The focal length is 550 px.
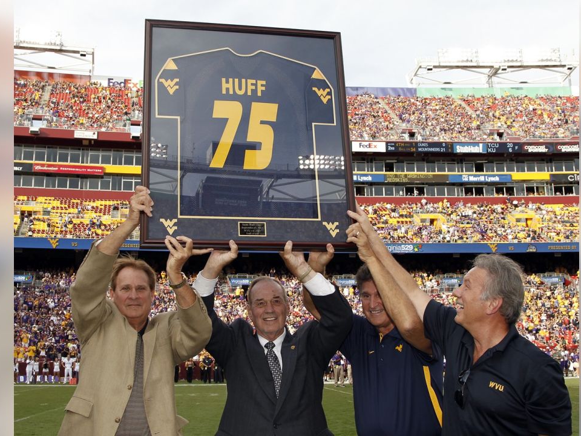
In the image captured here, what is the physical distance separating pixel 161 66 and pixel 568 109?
49551mm

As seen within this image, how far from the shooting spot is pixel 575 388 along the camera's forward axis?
1771 cm

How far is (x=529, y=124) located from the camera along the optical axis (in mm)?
44385

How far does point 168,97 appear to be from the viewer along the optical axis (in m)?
3.52

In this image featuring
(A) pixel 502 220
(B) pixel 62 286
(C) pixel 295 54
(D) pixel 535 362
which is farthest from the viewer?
(A) pixel 502 220

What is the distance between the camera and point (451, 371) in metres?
2.99

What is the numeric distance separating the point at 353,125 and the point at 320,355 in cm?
4036

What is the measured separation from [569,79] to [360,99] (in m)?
21.4

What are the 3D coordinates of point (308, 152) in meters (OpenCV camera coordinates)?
(0.12, -0.43, 3.64)

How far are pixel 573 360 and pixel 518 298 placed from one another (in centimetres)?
2428

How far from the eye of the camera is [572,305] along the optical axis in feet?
100

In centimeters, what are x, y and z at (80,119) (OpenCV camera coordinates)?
(-1485, -697, 3938)

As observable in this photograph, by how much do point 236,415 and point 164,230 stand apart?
128 cm

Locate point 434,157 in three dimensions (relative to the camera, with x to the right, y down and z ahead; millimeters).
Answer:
(10817, -4513, 41384)

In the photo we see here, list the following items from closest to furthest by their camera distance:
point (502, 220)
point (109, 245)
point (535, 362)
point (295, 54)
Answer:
point (535, 362) → point (109, 245) → point (295, 54) → point (502, 220)

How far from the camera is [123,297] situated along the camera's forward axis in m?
3.48

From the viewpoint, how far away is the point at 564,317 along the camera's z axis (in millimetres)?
28891

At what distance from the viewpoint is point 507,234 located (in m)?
36.3

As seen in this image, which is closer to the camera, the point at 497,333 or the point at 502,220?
the point at 497,333

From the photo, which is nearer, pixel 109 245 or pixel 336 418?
pixel 109 245

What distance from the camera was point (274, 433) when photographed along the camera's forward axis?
3.45 metres

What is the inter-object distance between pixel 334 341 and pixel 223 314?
24187 millimetres

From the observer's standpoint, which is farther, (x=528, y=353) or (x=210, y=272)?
(x=210, y=272)
